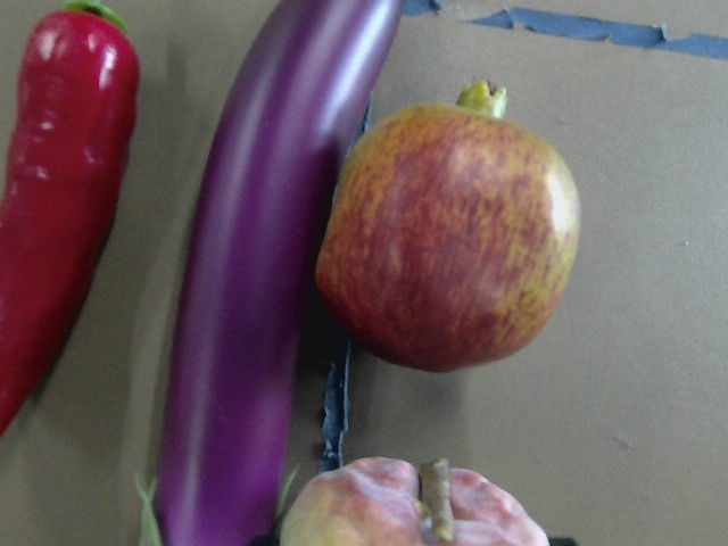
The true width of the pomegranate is 73 millimeters.
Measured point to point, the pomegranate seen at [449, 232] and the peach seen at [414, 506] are 67 millimeters apart.
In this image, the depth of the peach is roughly 128 millimeters.
